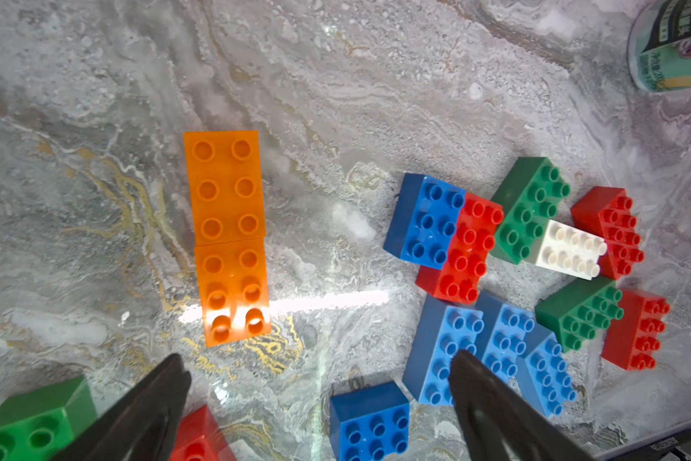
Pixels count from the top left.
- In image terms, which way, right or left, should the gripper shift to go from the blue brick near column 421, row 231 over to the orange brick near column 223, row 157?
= left
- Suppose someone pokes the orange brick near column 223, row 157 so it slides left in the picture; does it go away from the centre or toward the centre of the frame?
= away from the centre
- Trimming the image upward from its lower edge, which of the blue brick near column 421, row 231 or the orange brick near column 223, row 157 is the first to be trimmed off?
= the blue brick
